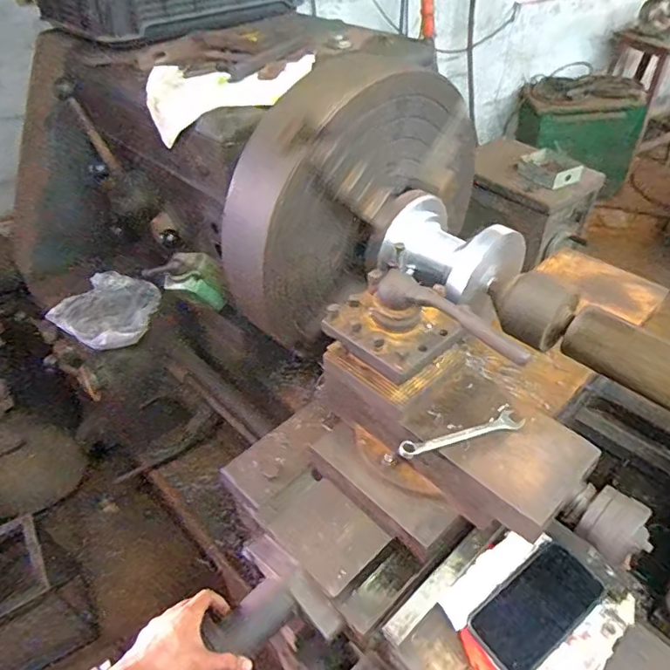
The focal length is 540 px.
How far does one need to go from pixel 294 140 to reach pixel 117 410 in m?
0.88

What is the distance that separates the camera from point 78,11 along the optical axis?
103.1 cm

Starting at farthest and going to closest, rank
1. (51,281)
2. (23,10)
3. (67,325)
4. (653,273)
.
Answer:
(653,273) > (23,10) > (51,281) > (67,325)

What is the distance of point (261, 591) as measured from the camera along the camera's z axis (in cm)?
66.2

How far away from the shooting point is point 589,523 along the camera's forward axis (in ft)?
1.88

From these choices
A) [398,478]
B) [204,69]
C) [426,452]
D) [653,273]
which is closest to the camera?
[426,452]

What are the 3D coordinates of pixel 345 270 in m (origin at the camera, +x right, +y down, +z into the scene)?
(0.016, -0.103, 0.872)

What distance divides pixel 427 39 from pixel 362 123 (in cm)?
46.6

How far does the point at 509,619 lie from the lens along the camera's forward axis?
630 millimetres

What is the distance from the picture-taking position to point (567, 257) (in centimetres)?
107.5

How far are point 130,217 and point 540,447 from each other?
2.833 ft

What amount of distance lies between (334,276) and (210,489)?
729mm

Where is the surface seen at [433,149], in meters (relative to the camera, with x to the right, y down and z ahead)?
(0.152, -0.287, 0.843)

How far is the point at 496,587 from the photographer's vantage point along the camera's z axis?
65.3 centimetres

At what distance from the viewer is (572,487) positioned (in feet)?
1.97

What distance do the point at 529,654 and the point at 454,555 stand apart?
126 mm

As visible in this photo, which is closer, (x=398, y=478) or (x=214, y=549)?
(x=398, y=478)

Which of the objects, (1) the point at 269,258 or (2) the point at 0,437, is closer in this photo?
(1) the point at 269,258

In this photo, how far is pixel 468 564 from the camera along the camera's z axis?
26.26 inches

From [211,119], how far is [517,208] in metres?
1.48

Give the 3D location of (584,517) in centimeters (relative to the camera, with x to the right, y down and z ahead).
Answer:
(26.5, 19.4, 57.7)

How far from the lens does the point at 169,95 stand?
89.6 cm

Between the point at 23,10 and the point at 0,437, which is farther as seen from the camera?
the point at 23,10
